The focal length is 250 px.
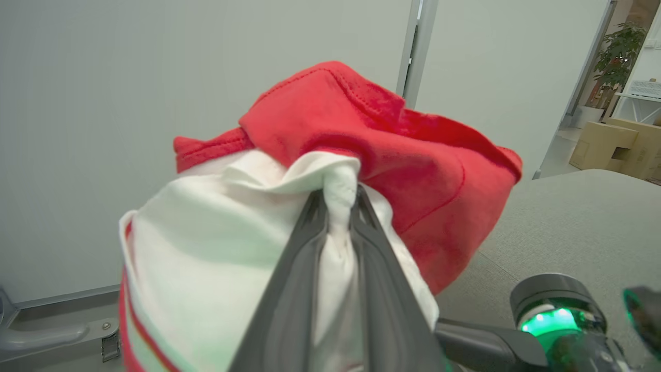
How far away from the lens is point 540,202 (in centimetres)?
61.1

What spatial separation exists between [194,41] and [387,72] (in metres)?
0.459

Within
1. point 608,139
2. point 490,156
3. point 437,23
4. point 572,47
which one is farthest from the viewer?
point 608,139

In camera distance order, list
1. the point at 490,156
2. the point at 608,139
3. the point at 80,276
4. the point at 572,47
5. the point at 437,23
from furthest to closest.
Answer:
1. the point at 608,139
2. the point at 572,47
3. the point at 437,23
4. the point at 80,276
5. the point at 490,156

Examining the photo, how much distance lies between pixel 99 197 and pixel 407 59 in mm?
804

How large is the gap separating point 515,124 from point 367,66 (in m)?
0.783

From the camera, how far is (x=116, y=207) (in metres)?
0.522

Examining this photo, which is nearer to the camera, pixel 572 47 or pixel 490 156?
pixel 490 156

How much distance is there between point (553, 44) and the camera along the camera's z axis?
925mm

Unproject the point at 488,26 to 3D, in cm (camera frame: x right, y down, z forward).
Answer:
(48.3, -46.3, 75.8)

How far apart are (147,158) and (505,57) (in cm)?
109.5

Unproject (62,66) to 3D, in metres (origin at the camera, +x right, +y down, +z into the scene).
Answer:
(-0.453, -0.186, 0.394)

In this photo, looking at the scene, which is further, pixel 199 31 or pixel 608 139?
pixel 608 139

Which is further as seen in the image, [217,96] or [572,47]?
[572,47]

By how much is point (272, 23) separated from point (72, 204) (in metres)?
0.549

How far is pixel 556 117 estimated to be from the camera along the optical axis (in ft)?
3.789

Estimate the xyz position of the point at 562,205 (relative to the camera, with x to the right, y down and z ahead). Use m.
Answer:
(0.566, 0.071, 0.601)

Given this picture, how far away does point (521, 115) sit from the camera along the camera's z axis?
1.029 metres

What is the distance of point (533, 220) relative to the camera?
524mm

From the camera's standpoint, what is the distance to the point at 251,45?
50.9 cm

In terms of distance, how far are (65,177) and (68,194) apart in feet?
0.114

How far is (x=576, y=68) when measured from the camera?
3.482 ft

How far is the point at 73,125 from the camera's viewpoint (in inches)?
17.10
